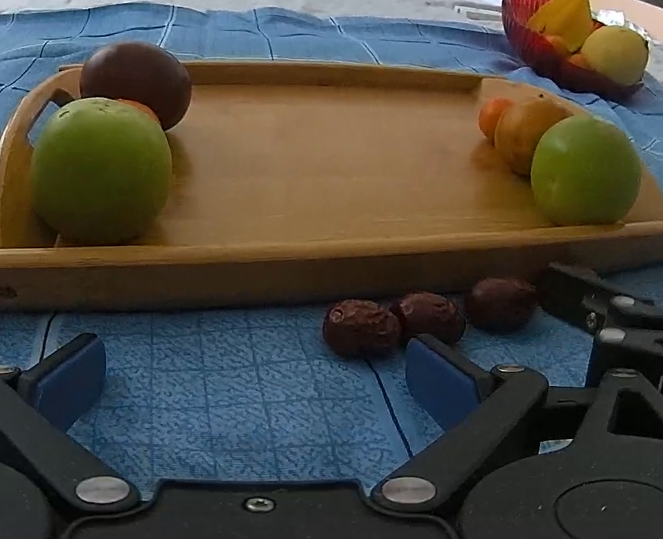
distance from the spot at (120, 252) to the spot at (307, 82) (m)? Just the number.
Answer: 0.267
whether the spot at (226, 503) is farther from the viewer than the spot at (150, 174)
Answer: nope
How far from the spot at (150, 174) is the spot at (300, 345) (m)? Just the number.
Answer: 0.085
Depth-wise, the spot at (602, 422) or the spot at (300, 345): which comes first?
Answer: spot at (602, 422)
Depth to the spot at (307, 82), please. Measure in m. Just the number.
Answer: 0.389
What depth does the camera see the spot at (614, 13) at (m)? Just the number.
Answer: 1.236
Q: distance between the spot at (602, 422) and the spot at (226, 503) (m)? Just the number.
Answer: 0.061
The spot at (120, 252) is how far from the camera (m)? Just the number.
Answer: 0.169
